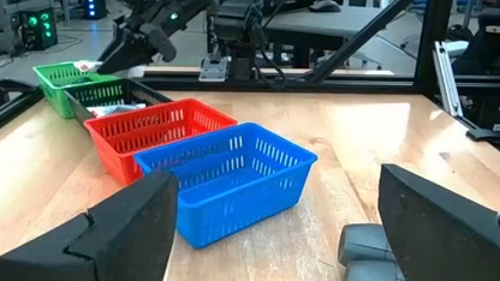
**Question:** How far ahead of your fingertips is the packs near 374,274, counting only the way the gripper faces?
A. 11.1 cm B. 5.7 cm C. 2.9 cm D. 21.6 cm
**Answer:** A

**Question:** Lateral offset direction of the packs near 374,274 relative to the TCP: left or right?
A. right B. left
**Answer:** A

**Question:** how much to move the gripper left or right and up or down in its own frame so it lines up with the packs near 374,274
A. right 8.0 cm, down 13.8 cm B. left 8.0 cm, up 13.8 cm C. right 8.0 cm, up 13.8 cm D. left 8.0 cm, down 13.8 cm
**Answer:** A

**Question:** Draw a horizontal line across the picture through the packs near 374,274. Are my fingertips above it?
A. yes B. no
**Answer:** A

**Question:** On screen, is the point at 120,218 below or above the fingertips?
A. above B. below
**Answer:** B

